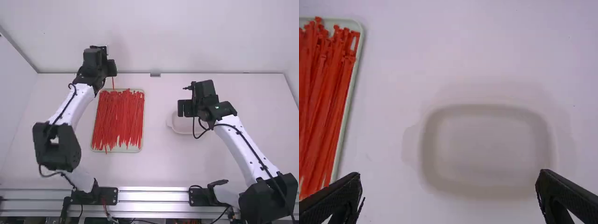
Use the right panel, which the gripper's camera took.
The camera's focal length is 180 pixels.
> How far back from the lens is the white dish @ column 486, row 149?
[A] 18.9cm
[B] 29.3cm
B
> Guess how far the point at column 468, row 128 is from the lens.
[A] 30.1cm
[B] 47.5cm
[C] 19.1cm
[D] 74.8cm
A
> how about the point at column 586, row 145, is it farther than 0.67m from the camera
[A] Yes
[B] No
B
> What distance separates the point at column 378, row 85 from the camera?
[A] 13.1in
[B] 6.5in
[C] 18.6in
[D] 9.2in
A
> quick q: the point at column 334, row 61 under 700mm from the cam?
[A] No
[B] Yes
B
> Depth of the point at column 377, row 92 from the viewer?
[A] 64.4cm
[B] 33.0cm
B
